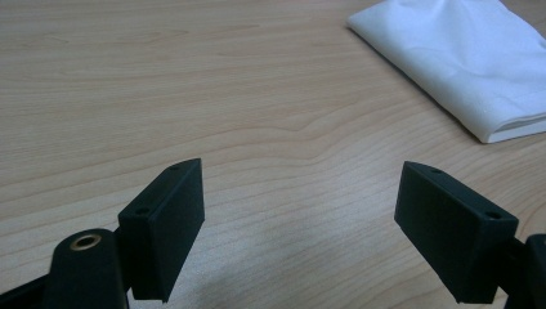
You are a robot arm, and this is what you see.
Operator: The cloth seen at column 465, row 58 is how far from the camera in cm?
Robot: 23.3
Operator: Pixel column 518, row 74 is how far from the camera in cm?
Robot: 22.4
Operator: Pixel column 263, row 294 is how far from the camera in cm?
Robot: 11.2
